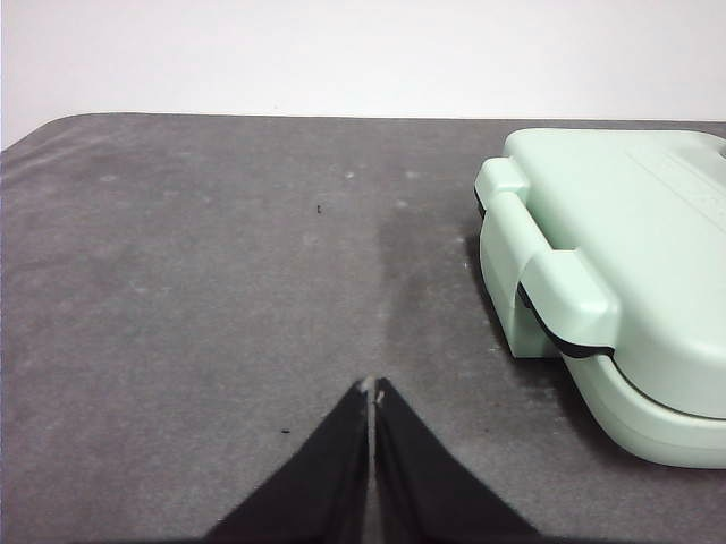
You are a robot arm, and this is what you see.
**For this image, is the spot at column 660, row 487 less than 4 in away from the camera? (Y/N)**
N

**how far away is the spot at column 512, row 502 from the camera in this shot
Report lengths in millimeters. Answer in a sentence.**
Measured from the camera, the spot at column 512, row 502 is 228 mm away.

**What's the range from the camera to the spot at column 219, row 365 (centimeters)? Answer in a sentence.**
The camera sees the spot at column 219, row 365 at a depth of 29 cm.

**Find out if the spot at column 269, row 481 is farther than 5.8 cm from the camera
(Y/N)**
Y

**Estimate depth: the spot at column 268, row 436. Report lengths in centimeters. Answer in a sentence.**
Relative to the camera, the spot at column 268, row 436 sits at a depth of 25 cm.

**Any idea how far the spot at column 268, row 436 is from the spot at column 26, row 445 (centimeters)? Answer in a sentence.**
The real-world distance between the spot at column 268, row 436 and the spot at column 26, row 445 is approximately 11 cm.

